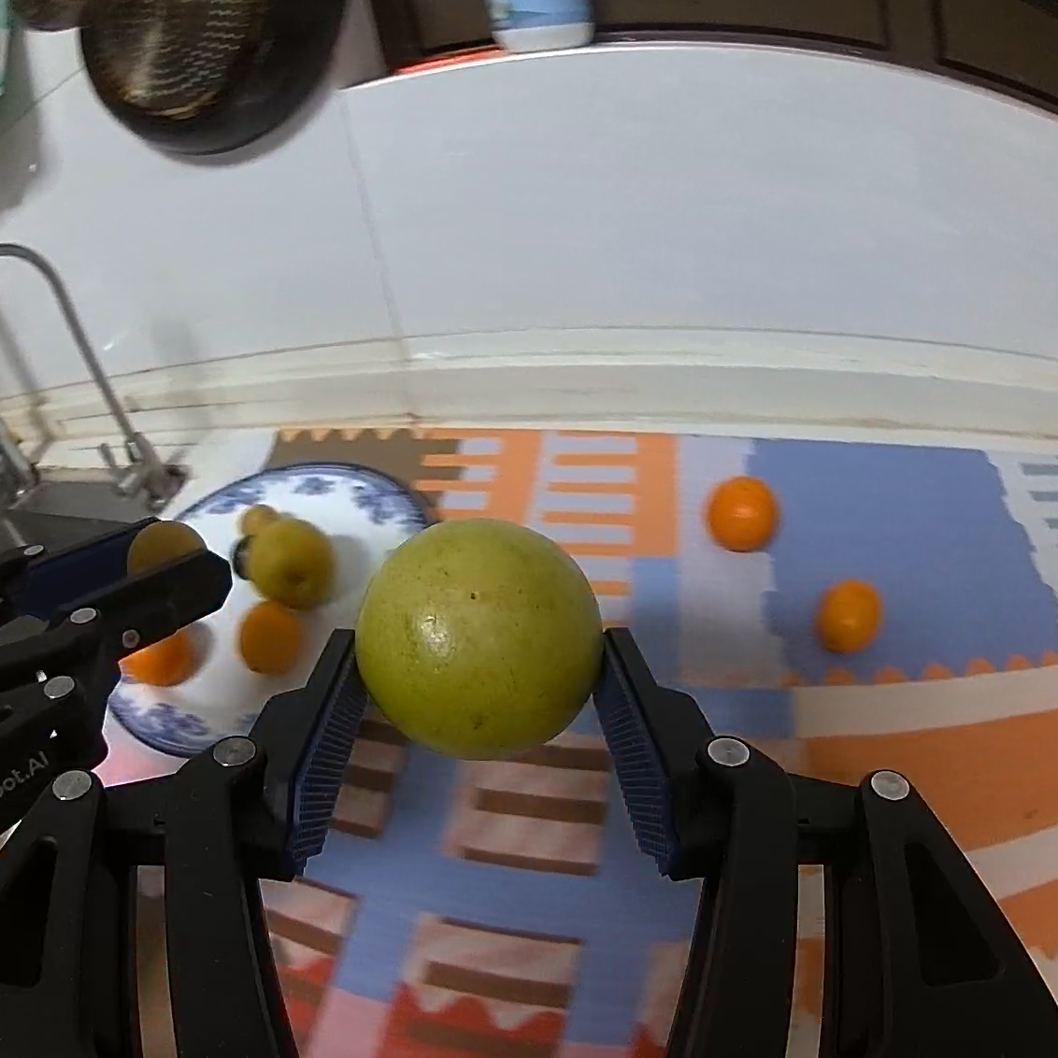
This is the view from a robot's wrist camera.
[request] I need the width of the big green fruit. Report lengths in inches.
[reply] About 1.7 in.
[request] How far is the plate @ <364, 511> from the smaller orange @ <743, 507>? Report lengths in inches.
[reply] About 8.5 in.
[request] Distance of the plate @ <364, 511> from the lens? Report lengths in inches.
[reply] About 13.6 in.
